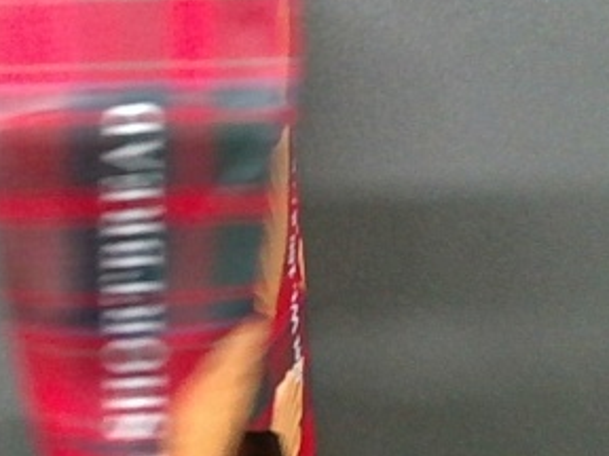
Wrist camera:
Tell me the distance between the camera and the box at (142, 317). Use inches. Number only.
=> 4.8
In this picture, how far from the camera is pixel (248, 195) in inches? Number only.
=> 4.9
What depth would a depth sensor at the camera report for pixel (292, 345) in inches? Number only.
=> 8.1
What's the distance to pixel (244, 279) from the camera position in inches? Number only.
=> 5.1
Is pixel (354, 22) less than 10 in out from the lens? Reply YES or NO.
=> YES
